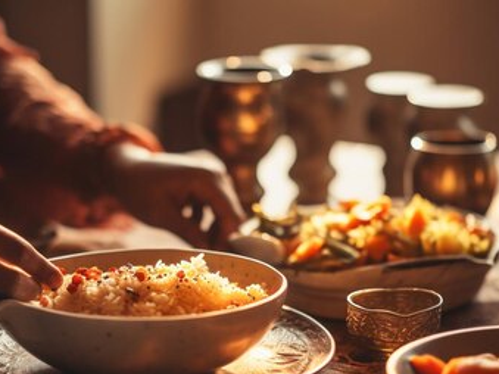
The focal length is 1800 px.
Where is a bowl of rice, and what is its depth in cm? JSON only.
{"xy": [149, 314], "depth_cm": 120.2}
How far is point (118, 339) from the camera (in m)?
1.17
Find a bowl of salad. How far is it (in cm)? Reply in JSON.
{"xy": [374, 249], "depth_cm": 141.3}
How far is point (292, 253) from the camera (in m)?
1.42
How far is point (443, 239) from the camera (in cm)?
143.0
